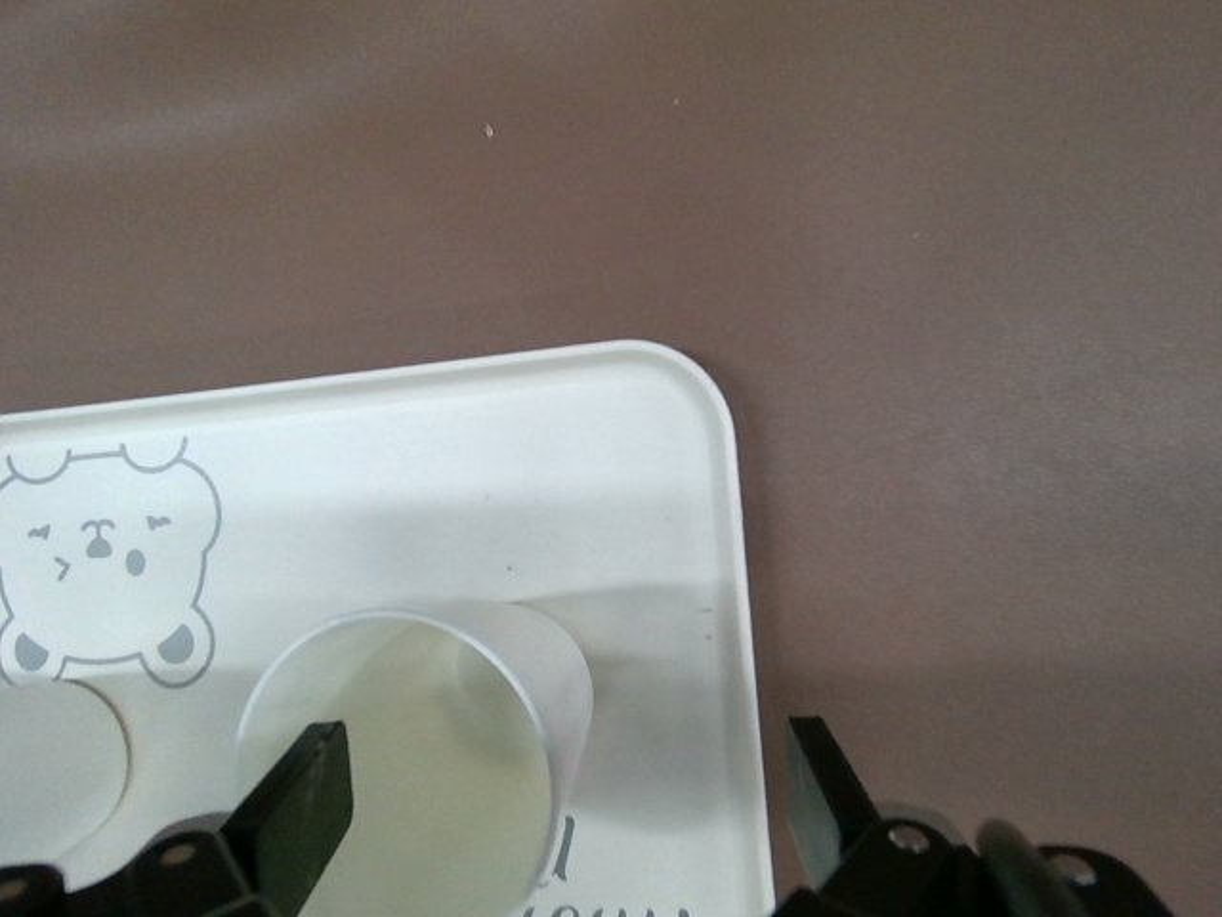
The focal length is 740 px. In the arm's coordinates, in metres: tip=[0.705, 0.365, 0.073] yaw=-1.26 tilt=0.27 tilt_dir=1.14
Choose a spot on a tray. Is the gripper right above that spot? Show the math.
Tray: at (562, 482)
Going straight down, the gripper lands at: (625, 664)
Gap right in the picture ≈ -0.019 m
Gap up in the picture ≈ 0.059 m
Picture right, in the arm's axes = (cos(yaw), sin(yaw)) = (cos(-1.26), sin(-1.26)) = (0.306, -0.952)
Picture up, in the arm's axes = (-sin(yaw), cos(yaw)) = (0.952, 0.306)
Move = gap right · picture right + gap up · picture up = -0.019 · (0.306, -0.952) + 0.059 · (0.952, 0.306) = (0.050, 0.036) m
New position = tip + move = (0.705, 0.365) + (0.050, 0.036) = (0.755, 0.401) m
Length of the move = √(0.050² + 0.036²) = 0.062 m
Lined up (within 0.02 m)? 0.062 ≥ 0.02, so no
